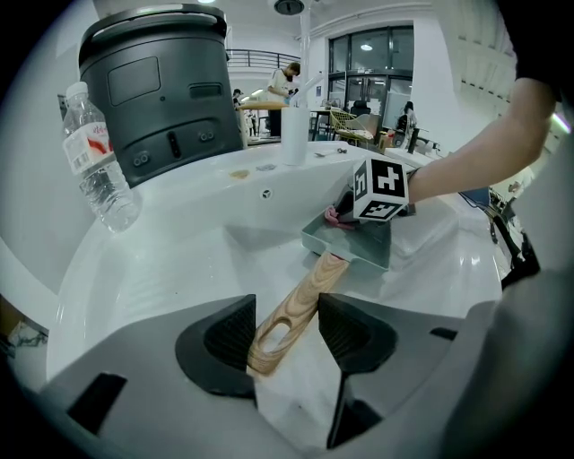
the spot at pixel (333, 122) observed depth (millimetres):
1398
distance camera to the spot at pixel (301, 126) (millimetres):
224
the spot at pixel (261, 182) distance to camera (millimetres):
233
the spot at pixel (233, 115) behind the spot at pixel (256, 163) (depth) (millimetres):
149
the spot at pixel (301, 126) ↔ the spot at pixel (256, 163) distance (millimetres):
118
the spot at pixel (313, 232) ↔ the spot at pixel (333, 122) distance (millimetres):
1811
